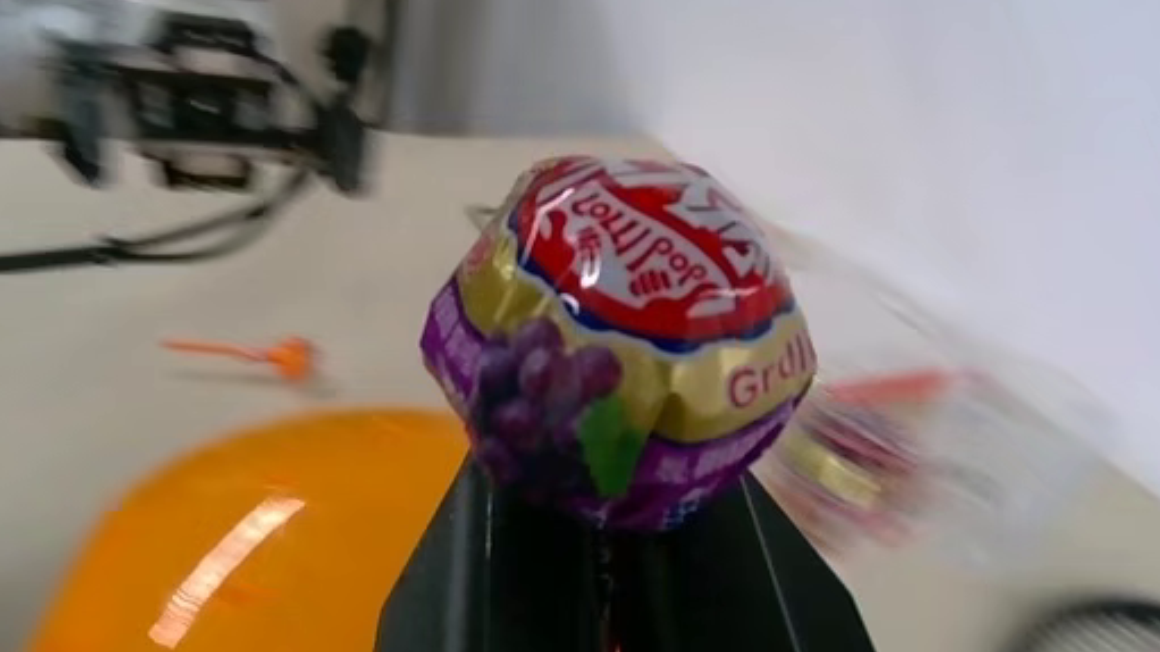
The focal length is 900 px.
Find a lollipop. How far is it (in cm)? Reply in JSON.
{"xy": [616, 346], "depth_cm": 6.2}
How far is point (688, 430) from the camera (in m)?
0.062
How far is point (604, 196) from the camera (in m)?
0.069
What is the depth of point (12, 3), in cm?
32.8
